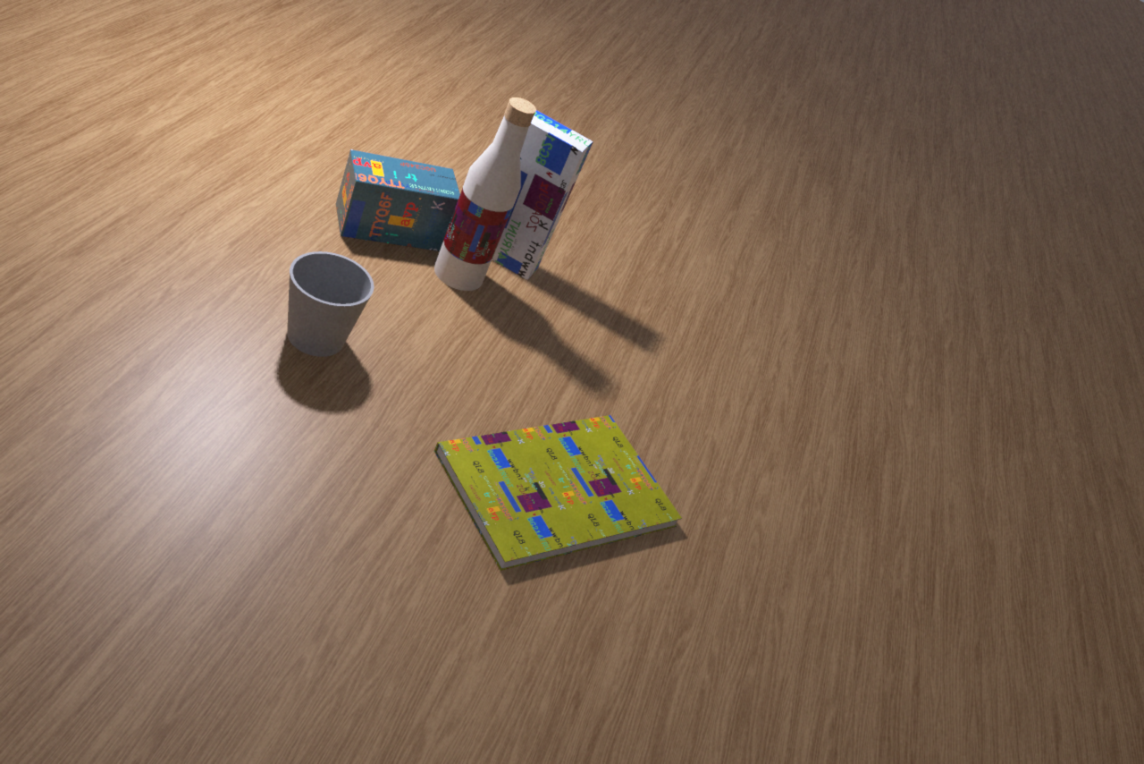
**In this picture, how far from the camera is the point at [306, 464]?**
Roughly 930 millimetres from the viewpoint.

**What distance separates the bottle at [485, 203] from the camera?**
Somewhere near 1128 millimetres.

**Estimate how far from the lens the box at [396, 200] is.**
Its depth is about 1178 millimetres.

